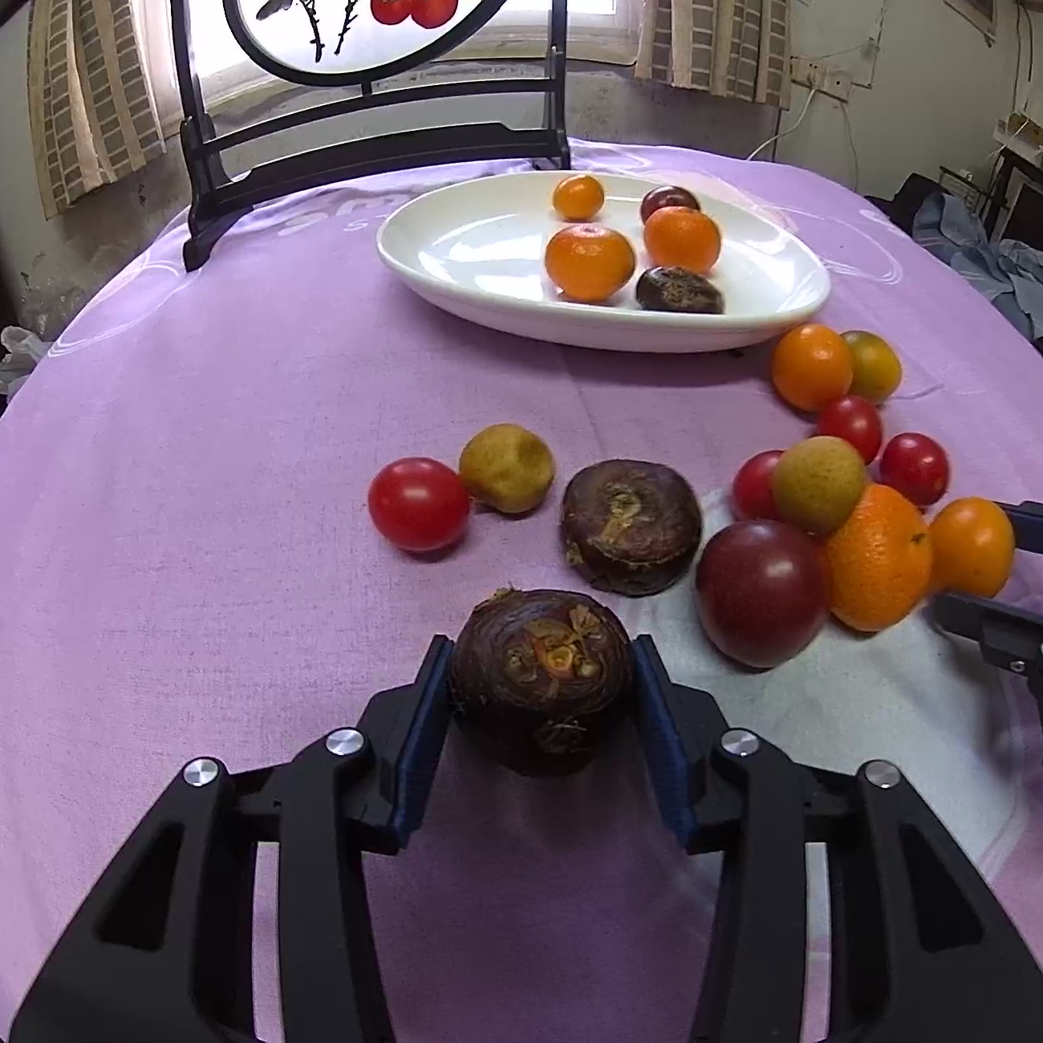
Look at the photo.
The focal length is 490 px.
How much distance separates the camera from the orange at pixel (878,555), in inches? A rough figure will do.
Roughly 4in.
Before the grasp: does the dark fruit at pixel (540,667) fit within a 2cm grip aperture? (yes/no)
No.
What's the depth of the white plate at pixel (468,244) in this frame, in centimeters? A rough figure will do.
Roughly 27cm.
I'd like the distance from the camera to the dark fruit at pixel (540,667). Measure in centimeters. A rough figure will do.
Roughly 10cm.
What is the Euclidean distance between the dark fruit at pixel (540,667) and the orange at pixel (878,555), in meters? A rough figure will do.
Roughly 0.10m.
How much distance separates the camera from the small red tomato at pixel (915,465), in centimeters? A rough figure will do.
Roughly 15cm.
